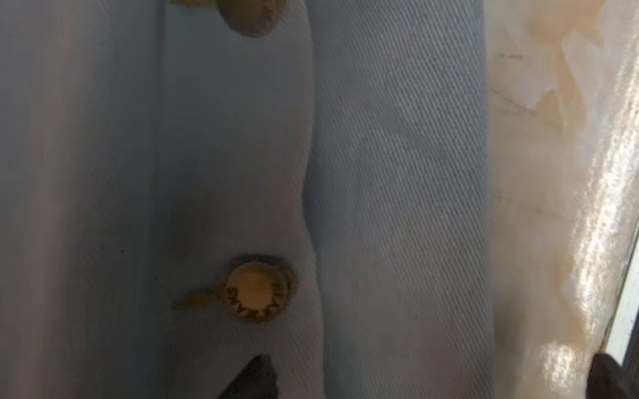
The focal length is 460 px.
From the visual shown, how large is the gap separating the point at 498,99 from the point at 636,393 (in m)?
0.070

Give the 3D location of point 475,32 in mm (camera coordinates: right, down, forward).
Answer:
(40, -40, 111)

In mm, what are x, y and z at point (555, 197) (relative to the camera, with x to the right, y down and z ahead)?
(64, 0, 117)

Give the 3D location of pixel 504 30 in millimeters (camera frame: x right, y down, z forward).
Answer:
(49, -42, 112)

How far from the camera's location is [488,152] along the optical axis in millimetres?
120

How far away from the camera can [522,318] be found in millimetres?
127

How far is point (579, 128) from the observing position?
11.1cm

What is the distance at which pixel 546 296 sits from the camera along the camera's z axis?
12.4cm

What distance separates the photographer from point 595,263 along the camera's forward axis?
0.118 meters

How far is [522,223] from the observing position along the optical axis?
0.399 feet

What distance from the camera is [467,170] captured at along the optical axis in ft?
0.388

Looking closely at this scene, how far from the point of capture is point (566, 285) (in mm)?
121

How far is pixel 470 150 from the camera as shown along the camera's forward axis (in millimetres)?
117

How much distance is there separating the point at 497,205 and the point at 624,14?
5.9 cm
